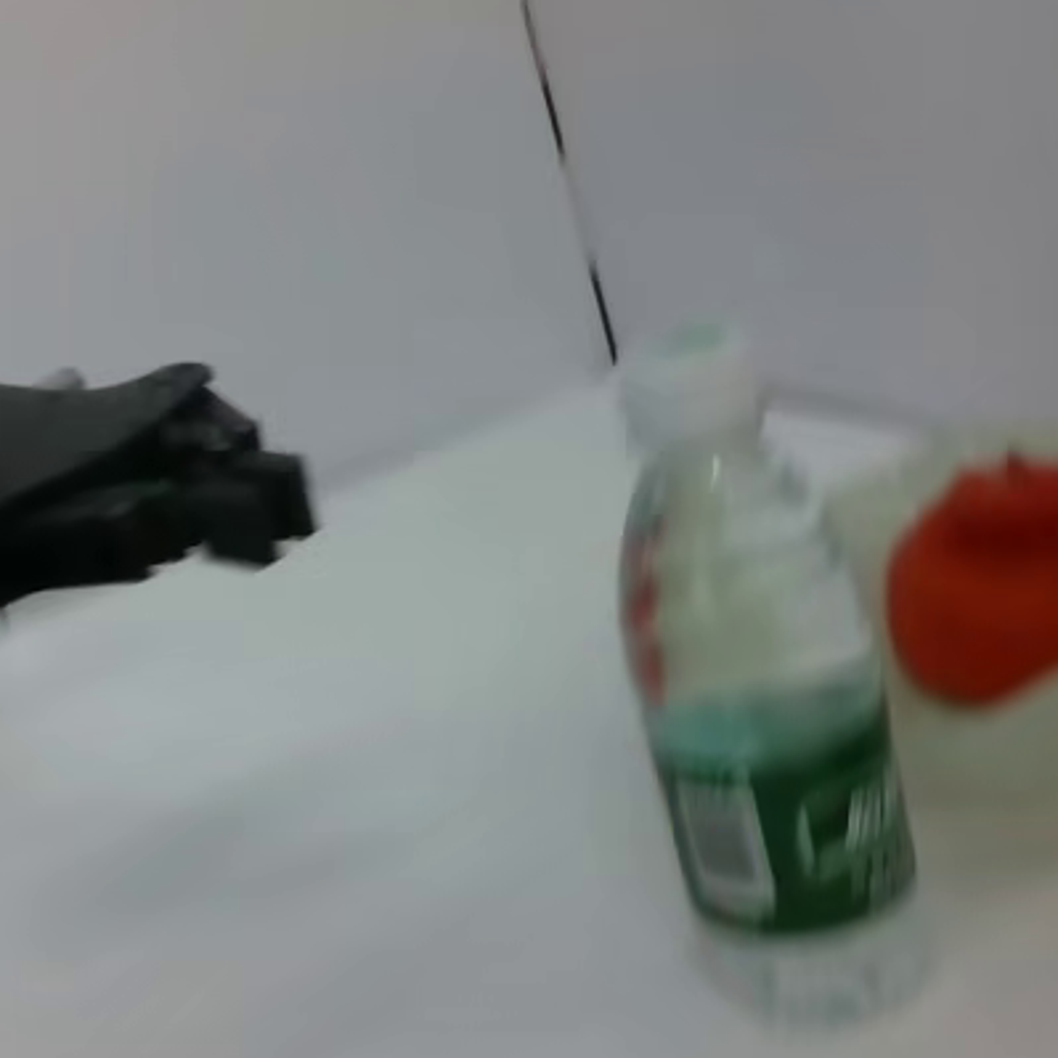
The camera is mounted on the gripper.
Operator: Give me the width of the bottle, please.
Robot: 55 millimeters
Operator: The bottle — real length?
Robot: 173 millimeters
